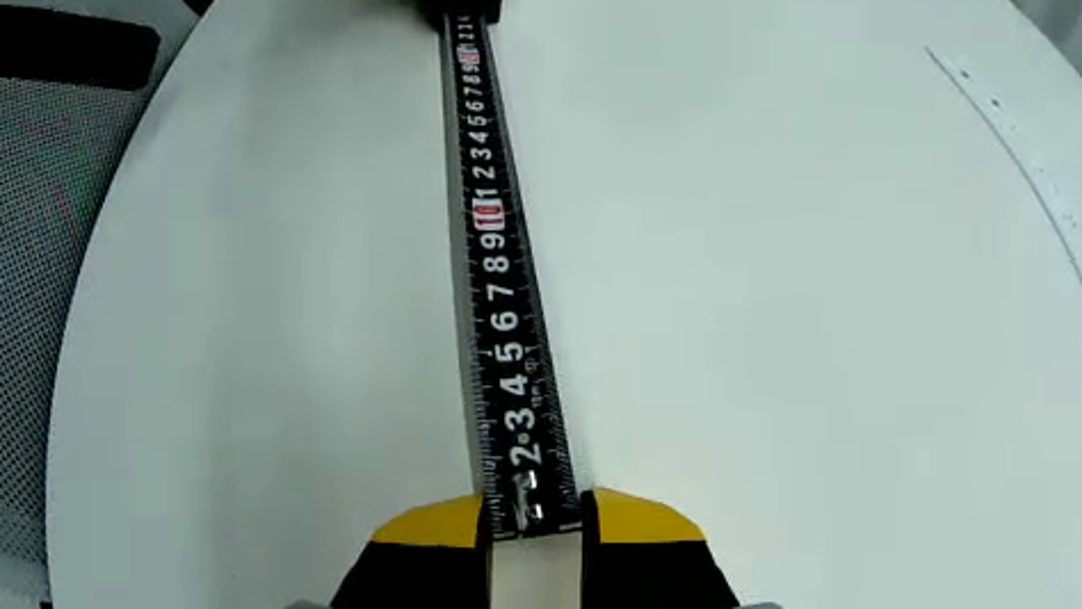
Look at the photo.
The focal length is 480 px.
Could you tell me whether the black tape measure at <528, 491> would fit into a gap 0.057 m wide?
Yes

What's the distance to the black tape measure at <528, 491> from the camera position? In meters, please.
0.11 m

